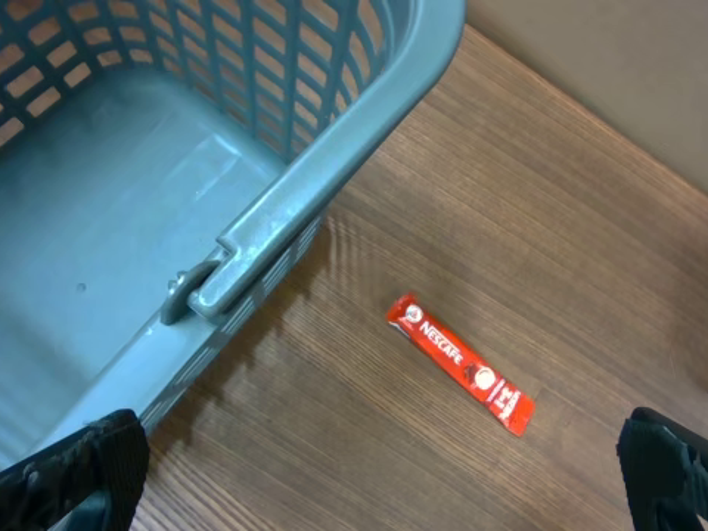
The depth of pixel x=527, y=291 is 44.7cm.
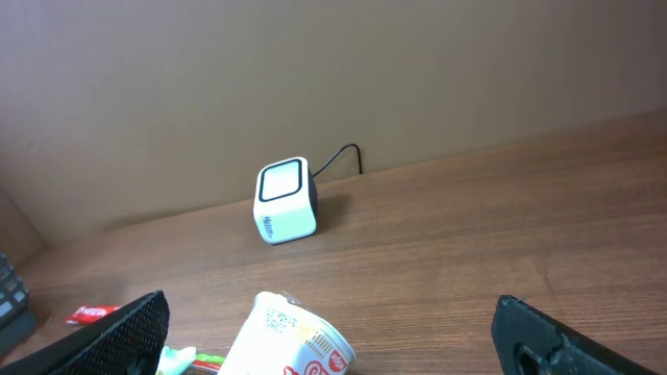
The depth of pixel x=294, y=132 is 63.1cm.
